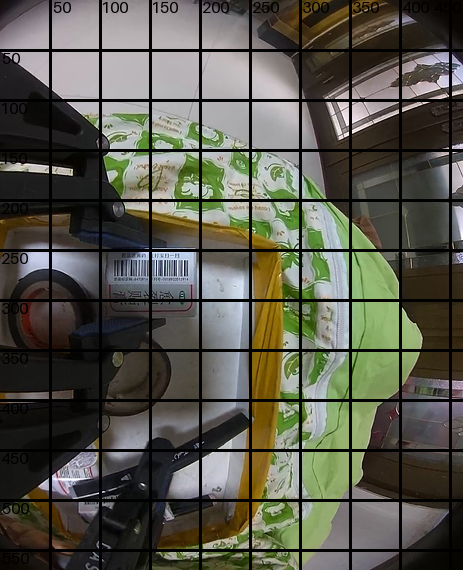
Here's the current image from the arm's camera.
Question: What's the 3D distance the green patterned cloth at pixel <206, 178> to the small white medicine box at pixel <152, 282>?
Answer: About 4.1 inches.

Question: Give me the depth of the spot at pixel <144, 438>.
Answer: About 5.2 inches.

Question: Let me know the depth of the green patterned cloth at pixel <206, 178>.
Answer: About 6.2 inches.

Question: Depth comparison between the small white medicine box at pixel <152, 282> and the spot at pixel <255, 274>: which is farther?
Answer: The spot at pixel <255, 274>.

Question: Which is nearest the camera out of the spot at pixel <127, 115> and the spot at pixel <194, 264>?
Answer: The spot at pixel <194, 264>.

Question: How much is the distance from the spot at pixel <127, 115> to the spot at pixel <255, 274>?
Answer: About 6.7 inches.

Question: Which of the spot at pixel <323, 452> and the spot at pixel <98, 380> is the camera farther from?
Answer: The spot at pixel <323, 452>.

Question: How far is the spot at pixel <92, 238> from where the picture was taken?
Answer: About 2.9 inches.

